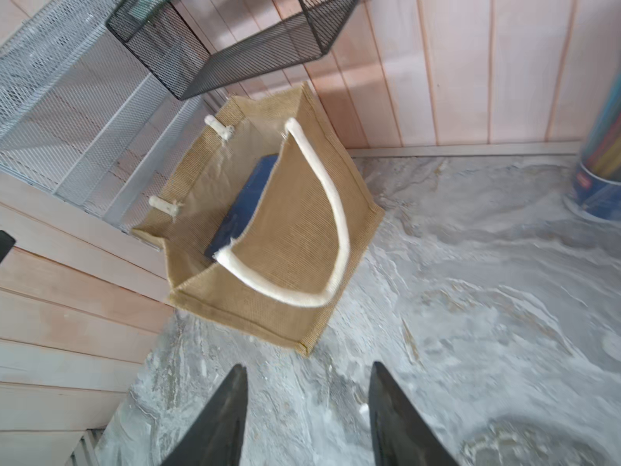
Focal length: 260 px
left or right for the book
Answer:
left
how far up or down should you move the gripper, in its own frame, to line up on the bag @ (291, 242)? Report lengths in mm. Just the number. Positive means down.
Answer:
68
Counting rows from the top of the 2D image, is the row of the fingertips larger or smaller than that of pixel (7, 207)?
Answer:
larger
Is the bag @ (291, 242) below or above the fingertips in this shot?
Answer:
above
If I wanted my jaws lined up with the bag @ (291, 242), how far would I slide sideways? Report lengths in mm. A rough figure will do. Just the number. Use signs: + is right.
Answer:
-27
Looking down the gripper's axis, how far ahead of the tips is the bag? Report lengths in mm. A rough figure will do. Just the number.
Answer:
219
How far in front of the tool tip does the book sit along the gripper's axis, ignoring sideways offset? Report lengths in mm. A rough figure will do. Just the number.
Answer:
323
